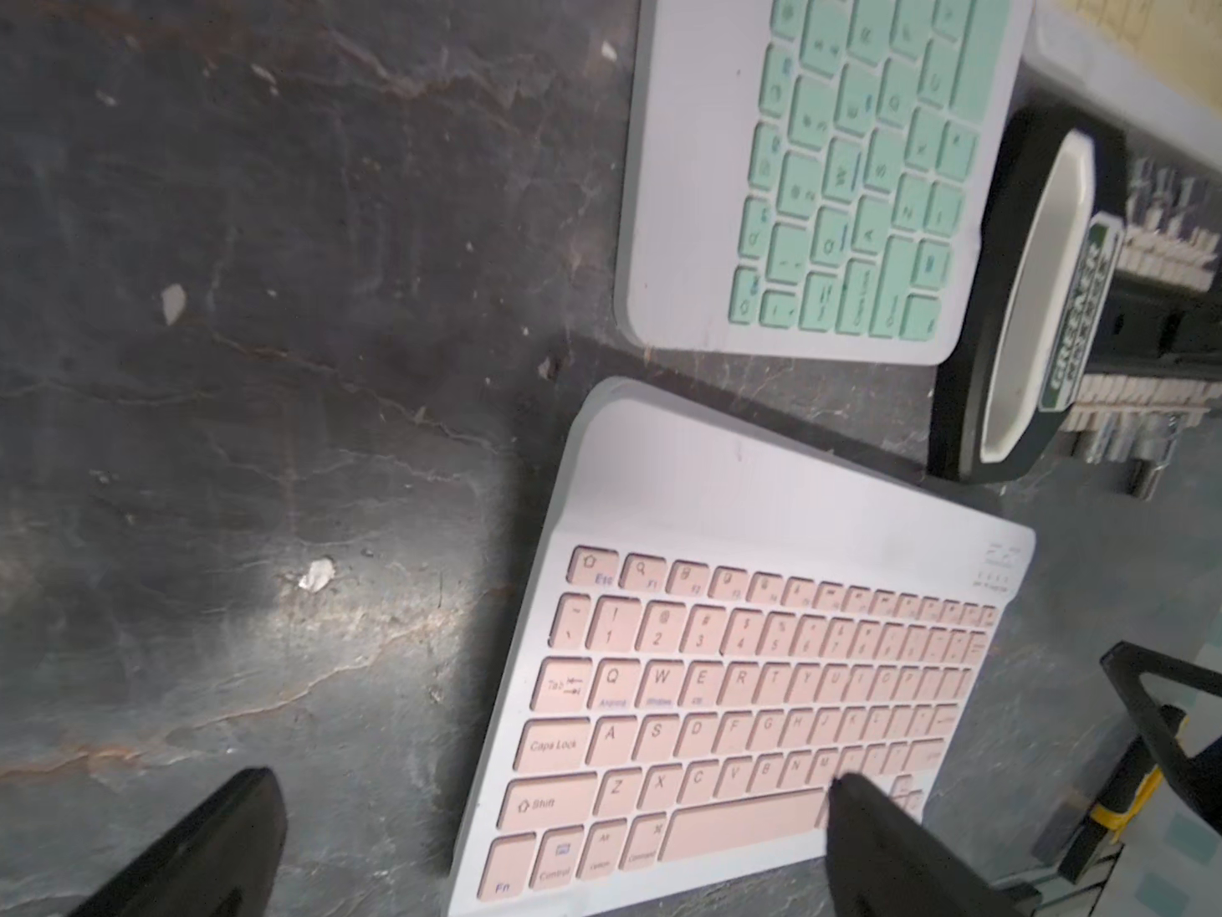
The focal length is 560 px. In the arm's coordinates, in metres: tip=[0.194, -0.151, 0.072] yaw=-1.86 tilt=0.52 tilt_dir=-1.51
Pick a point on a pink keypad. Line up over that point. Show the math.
Pink keypad: pixel (738, 697)
Going straight down, the gripper lands at: (438, 632)
Gap right in the picture ≈ 0.102 m
Gap up in the picture ≈ -0.048 m
Picture right, in the arm's axes = (cos(yaw), sin(yaw)) = (cos(-1.86), sin(-1.86)) = (-0.285, -0.958)
Picture up, in the arm's axes = (-sin(yaw), cos(yaw)) = (0.958, -0.285)
Move = gap right × picture right + gap up × picture up = 0.102 × (-0.285, -0.958) + (-0.048) × (0.958, -0.285) = (-0.075, -0.084) m
New position = tip + move = (0.194, -0.151) + (-0.075, -0.084) = (0.119, -0.235) m
Distance to move = √((-0.075)² + (-0.084)²) = 0.113 m
Lined up before moving (within 0.02 m)? 0.113 ≥ 0.02, so no
